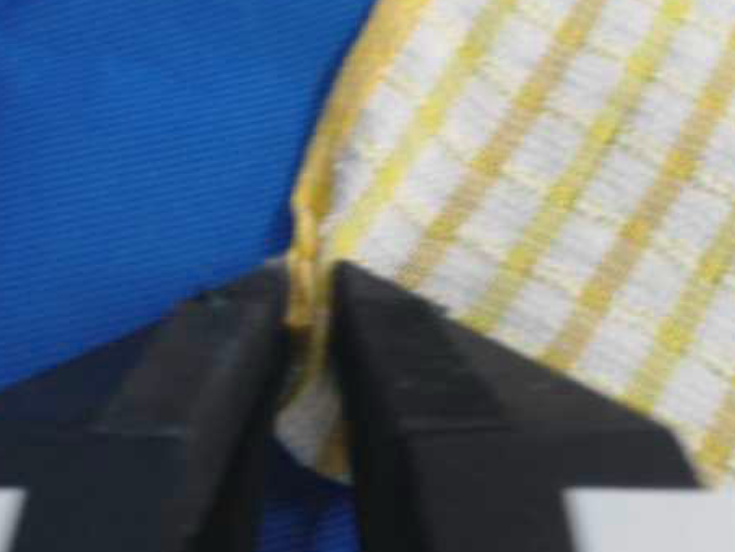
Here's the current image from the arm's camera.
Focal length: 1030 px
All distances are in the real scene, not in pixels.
Q1. Measure the straight-line distance from the spot at column 107, row 307 to the spot at column 503, row 508.
A1. approximately 9.2 centimeters

Q2. Guess how far the spot at column 455, row 349 is from the lens.
A2. approximately 11.5 centimeters

Q3. For the spot at column 107, row 307 and the spot at column 503, row 508, how much farther from the camera is the first?
A3. approximately 7.6 centimeters

Q4. How far is the spot at column 205, row 197 from where the picture was taken?
A4. approximately 16.1 centimeters

